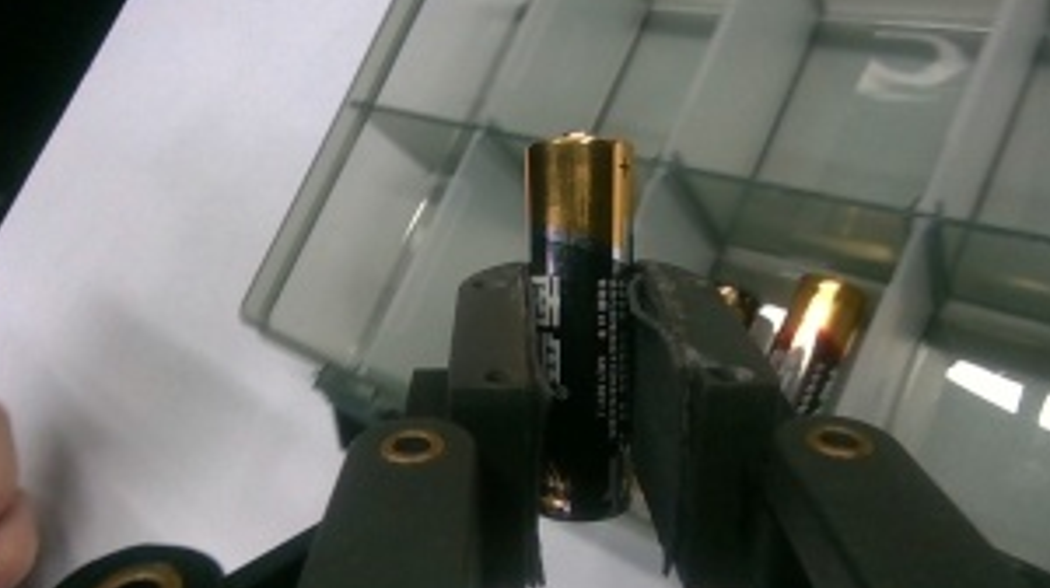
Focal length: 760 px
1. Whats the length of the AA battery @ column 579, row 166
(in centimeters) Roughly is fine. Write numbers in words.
four centimetres
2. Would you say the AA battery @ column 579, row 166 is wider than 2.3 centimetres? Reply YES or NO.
NO
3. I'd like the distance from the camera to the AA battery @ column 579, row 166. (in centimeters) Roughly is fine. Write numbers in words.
eight centimetres
